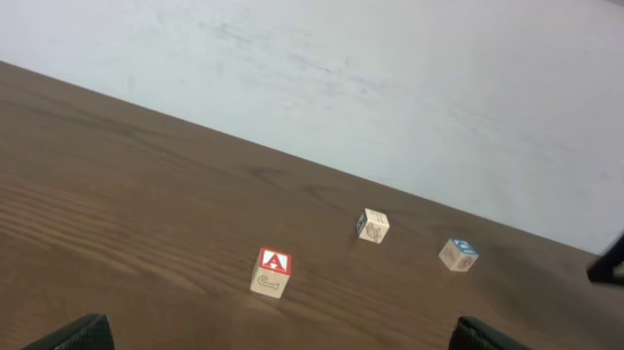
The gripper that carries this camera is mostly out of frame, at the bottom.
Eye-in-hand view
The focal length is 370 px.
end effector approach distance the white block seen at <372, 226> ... 32.9 cm
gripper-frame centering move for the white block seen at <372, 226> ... right by 11.6 cm / down by 15.4 cm
